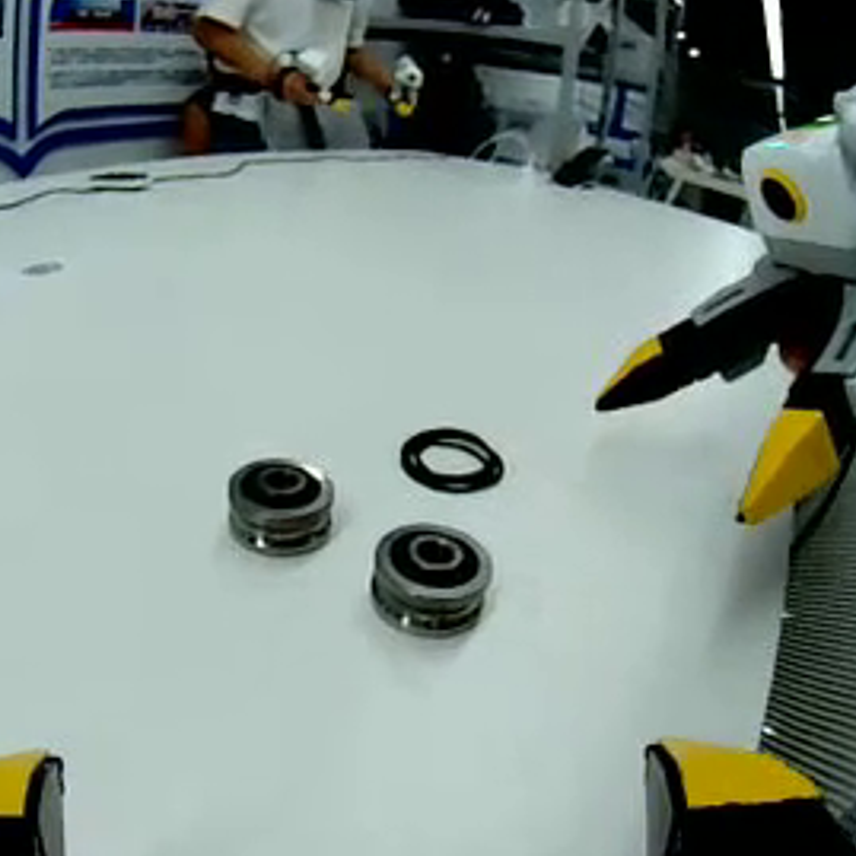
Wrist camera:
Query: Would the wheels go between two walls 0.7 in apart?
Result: No
